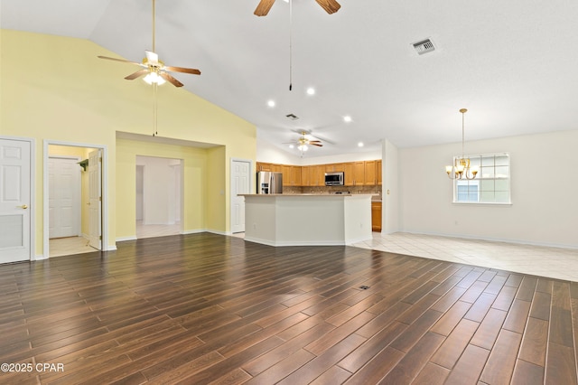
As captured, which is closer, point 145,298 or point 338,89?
point 145,298

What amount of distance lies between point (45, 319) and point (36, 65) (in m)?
4.61

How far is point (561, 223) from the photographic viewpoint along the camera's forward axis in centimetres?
593

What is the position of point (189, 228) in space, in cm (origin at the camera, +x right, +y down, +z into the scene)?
(-286, 102, 808)

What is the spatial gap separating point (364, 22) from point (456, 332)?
12.4 ft

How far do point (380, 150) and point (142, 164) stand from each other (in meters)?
8.31

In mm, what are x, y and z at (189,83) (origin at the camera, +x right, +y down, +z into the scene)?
(-2281, -2487, 6438)

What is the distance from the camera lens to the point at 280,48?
463 cm

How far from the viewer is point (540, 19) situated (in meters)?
3.35

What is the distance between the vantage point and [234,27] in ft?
14.3

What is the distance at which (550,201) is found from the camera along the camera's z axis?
6.05 metres

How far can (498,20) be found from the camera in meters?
3.43

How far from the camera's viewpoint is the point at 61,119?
16.8ft

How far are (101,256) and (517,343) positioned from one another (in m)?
5.97

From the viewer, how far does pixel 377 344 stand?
6.99 ft

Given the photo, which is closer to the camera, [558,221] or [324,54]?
[324,54]

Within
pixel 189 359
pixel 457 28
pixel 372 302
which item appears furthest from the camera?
pixel 457 28

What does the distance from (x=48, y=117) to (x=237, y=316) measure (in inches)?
201

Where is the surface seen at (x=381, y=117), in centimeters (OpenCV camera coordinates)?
(213, -172, 649)

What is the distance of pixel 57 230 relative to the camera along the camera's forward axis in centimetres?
711

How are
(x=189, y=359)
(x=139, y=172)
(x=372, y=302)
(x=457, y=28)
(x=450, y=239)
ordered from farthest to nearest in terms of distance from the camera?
1. (x=139, y=172)
2. (x=450, y=239)
3. (x=457, y=28)
4. (x=372, y=302)
5. (x=189, y=359)

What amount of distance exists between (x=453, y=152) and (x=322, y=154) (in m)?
4.20

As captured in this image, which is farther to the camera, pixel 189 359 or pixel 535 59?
pixel 535 59
